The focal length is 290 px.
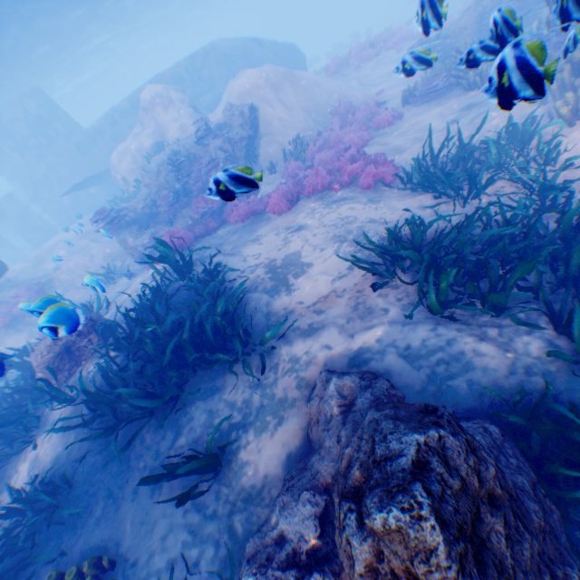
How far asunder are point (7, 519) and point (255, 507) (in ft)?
18.3

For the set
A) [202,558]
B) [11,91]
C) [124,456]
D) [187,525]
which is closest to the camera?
[202,558]

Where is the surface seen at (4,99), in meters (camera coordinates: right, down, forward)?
(-29.35, -19.58, 29.77)

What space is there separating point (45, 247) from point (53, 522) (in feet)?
56.1

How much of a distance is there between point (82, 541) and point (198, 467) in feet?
10.4

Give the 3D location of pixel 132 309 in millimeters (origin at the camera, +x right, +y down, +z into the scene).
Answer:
(-3927, 487, 7242)

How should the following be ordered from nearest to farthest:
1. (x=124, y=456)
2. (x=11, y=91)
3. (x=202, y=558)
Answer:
(x=202, y=558), (x=124, y=456), (x=11, y=91)

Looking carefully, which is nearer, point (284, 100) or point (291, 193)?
point (291, 193)

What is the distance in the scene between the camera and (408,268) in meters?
5.72

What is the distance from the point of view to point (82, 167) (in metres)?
25.9

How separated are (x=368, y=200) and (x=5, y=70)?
1351 inches

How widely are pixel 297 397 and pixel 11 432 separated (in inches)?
286

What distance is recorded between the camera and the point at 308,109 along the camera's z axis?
1478cm

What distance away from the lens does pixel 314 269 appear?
682 centimetres

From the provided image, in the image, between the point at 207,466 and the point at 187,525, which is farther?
the point at 187,525

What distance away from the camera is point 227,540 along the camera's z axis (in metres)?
4.23

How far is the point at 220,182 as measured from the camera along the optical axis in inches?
123

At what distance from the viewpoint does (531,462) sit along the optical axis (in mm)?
3332

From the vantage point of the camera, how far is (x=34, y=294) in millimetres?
14047

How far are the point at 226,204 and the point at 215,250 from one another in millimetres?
4618

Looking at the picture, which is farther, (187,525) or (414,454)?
(187,525)

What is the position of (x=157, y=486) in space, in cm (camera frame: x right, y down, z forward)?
(-224, 331, 489)

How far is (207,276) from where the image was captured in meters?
7.84
